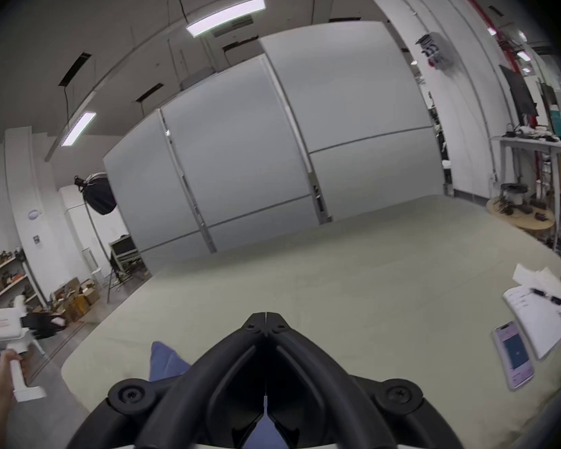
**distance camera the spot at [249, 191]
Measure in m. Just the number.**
1.507

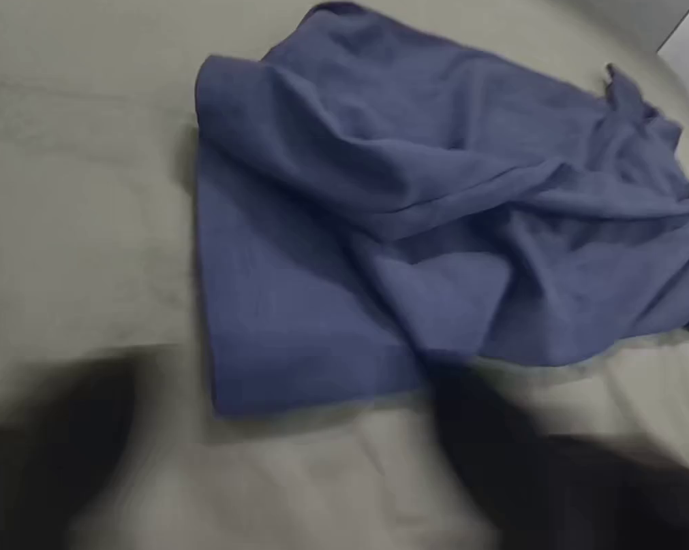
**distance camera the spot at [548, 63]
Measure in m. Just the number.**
0.329

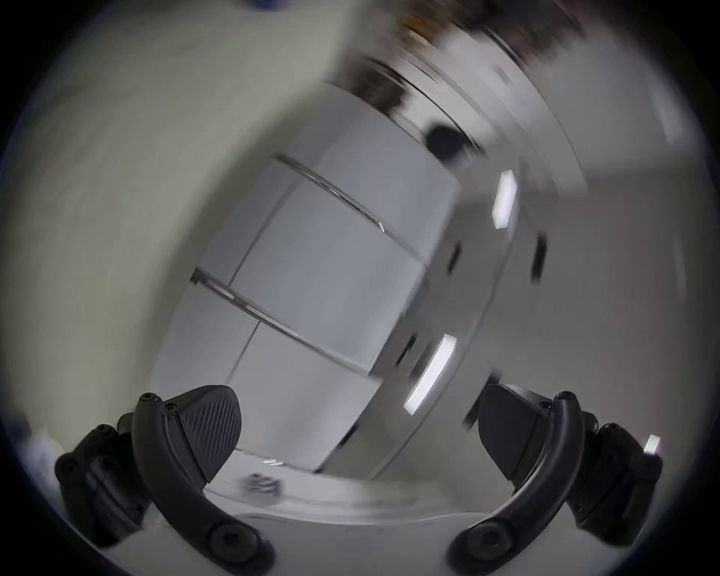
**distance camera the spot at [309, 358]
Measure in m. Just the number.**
1.496

